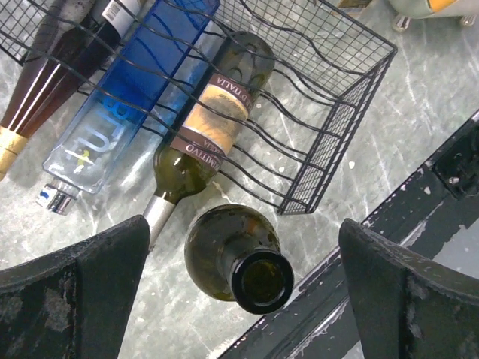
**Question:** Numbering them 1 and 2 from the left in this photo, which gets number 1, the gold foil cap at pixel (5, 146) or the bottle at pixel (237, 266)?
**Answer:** the gold foil cap

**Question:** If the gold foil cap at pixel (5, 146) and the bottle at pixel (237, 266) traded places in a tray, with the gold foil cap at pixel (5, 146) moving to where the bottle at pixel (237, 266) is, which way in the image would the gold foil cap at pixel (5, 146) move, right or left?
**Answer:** right

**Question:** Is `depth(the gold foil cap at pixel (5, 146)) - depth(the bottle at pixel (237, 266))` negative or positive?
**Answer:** positive

